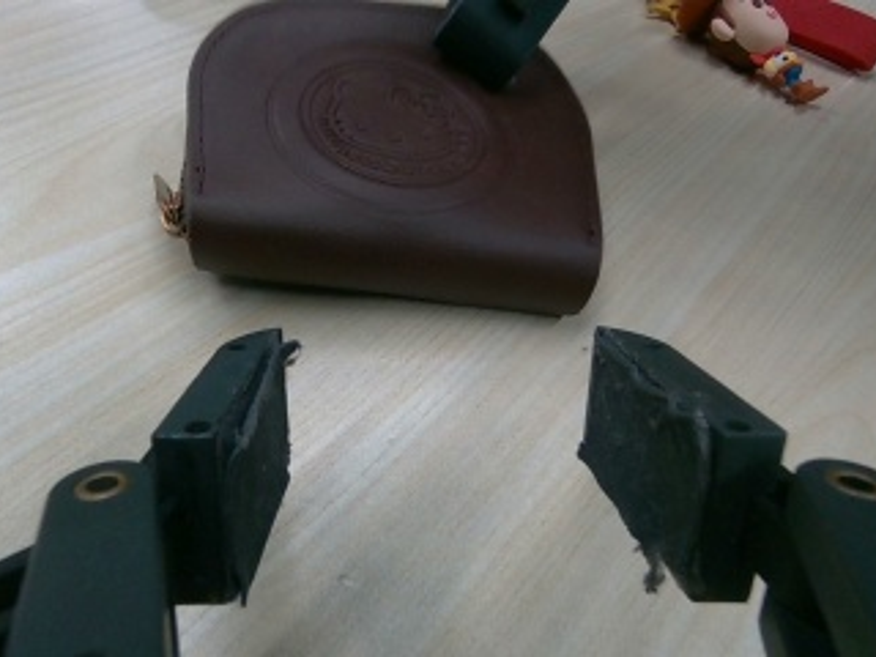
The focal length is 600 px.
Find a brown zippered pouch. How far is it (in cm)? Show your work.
Pixel: (384, 182)
Opposite edges: (187, 126), (592, 172)
Size in pixels = √((592 − 187)² + (172 − 126)²) = 408 px
Real size ≈ 10.6 cm
Distance = focal length × real size / size in pixels = 600 × 10.6 / 408 = 15.6 cm
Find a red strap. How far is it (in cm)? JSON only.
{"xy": [849, 36], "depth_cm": 27.4}
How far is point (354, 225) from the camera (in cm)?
14.0
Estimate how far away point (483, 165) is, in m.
0.15
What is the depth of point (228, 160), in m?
0.14
